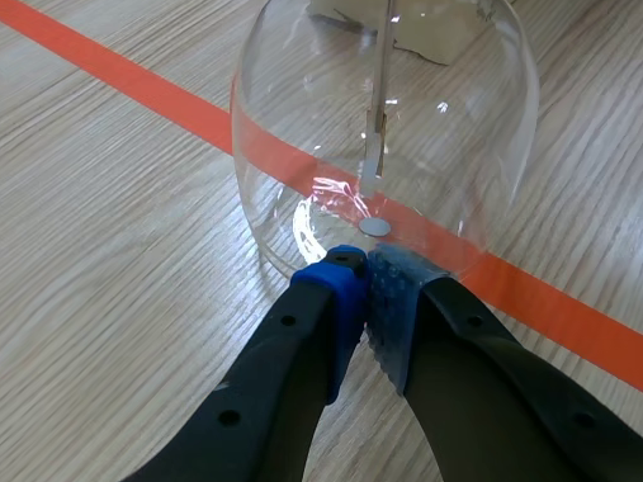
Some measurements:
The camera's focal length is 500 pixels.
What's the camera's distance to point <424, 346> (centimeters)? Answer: 11.8
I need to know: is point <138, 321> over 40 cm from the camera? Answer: no
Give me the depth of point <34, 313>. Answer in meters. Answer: 0.182
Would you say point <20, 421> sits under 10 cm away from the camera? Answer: no
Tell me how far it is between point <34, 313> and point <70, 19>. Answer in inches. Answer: 7.7
